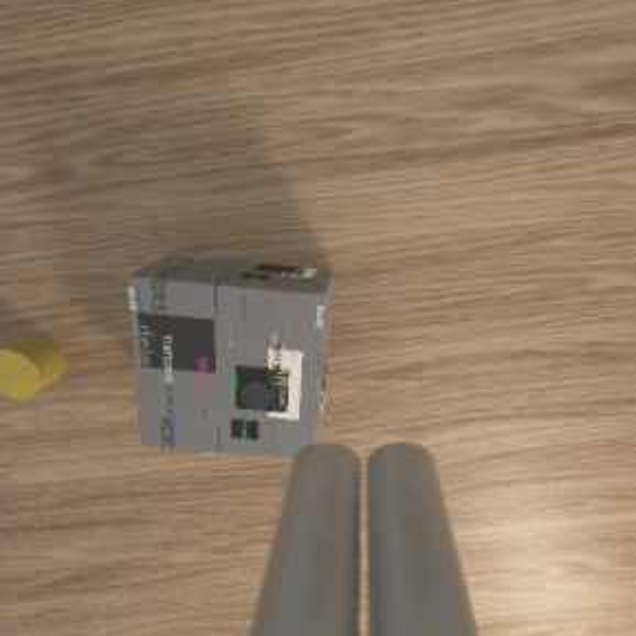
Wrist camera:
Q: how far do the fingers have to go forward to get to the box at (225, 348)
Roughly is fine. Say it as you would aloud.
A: nineteen centimetres
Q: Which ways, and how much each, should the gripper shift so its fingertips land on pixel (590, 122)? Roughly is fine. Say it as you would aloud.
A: right fourteen centimetres, up nine centimetres, forward twenty-four centimetres
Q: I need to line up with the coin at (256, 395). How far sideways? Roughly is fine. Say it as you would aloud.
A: left seven centimetres
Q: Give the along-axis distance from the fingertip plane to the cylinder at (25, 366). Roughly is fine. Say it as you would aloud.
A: twenty-three centimetres
